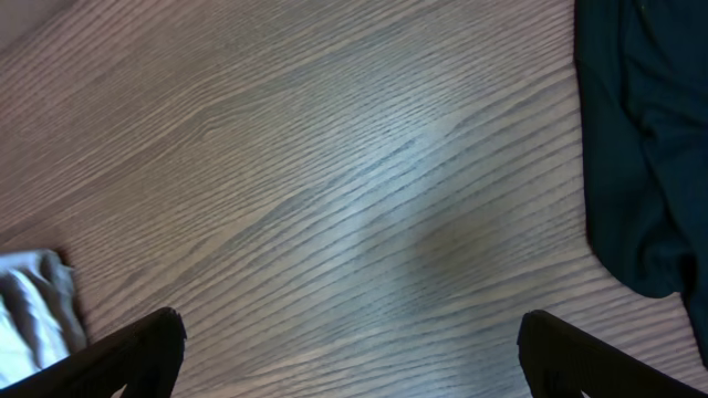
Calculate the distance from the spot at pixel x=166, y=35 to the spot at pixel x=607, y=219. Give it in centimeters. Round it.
Roughly 38 cm.
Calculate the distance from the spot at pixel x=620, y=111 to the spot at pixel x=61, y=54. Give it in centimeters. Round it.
Roughly 47 cm.
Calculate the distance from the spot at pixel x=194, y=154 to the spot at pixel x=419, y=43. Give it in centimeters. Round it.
Roughly 21 cm.
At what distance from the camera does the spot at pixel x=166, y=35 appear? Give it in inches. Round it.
Somewhere near 12 in.
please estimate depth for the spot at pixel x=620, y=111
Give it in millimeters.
About 235 mm.
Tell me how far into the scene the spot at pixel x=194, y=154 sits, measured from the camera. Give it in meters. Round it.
About 0.31 m.
